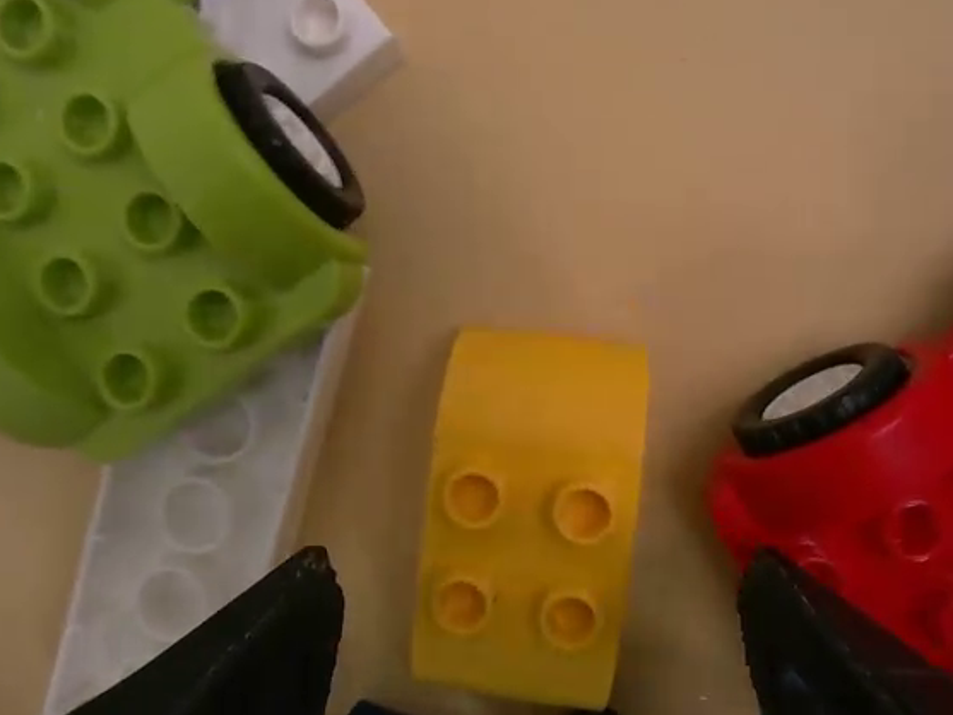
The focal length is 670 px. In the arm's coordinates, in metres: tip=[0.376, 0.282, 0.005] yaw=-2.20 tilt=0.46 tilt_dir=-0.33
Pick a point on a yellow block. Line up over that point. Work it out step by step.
Yellow block: pixel (539, 426)
Spot straight below the gripper: (541, 573)
Offset right in the image ≈ 0.000 m
Offset up in the image ≈ 0.022 m
Image right, in the arm's axes = (cos(yaw), sin(yaw)) = (cos(-2.20), sin(-2.20)) = (-0.589, -0.808)
Image up, in the arm's axes = (-sin(yaw), cos(yaw)) = (0.808, -0.589)
Move = offset right * image right + offset up * image up = 0.000 * (-0.589, -0.808) + 0.022 * (0.808, -0.589) = (0.018, -0.013) m
New position = tip + move = (0.376, 0.282) + (0.018, -0.013) = (0.394, 0.269) m
Distance to move = sqrt(0.018^2 + (-0.013)^2) = 0.022 m
Lined up before the move (within 0.02 m)? 0.022 >= 0.02, so no
